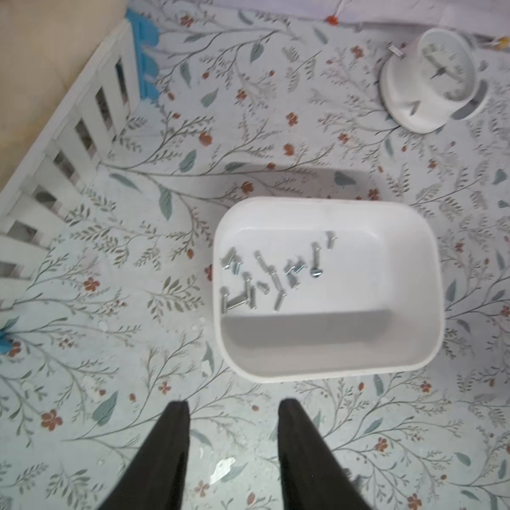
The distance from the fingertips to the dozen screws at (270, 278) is 0.242m.
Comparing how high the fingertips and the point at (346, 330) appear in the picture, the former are lower.
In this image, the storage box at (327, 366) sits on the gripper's right.
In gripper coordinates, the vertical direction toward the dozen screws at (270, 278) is down.
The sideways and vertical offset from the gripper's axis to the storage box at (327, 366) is 0.087m right and 0.132m down.
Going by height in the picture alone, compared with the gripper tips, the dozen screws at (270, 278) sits higher.
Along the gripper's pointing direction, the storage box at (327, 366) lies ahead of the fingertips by 0.142m.
